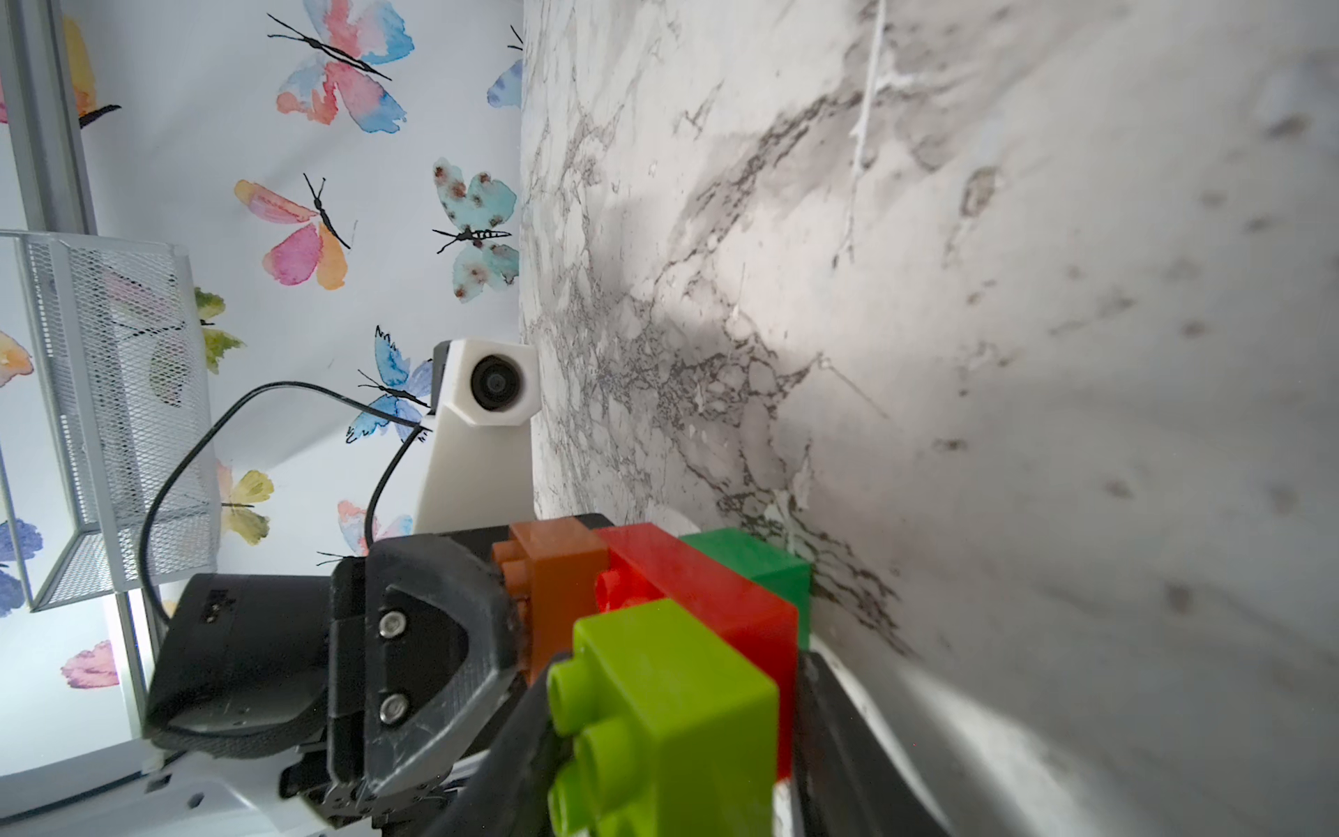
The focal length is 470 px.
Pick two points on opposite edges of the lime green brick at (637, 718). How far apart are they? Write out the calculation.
True size ≈ 3.3 cm
Edge pixels: (552, 718), (776, 718)
Size in the image = 776 - 552 = 224 px
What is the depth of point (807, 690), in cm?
8.4
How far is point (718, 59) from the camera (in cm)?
14.3
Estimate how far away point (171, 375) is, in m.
0.511
